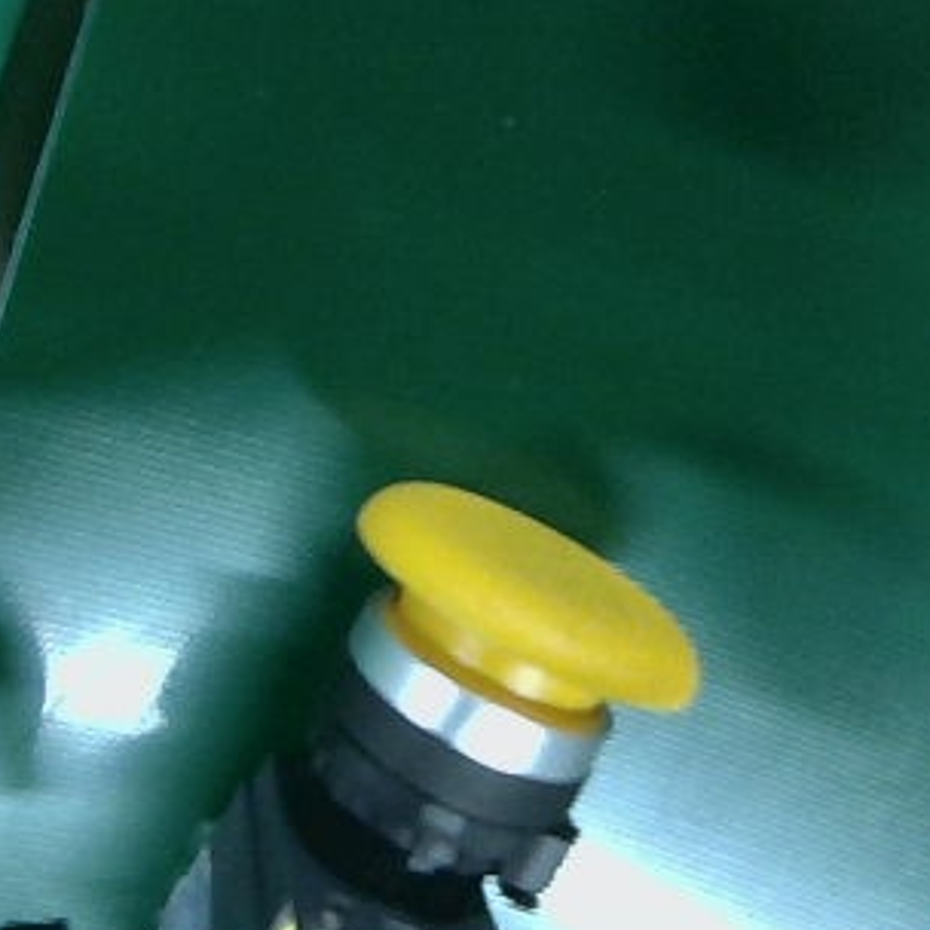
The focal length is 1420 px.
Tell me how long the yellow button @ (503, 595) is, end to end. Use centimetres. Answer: 4 cm.
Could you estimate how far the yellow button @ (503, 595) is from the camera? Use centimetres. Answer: 14 cm.
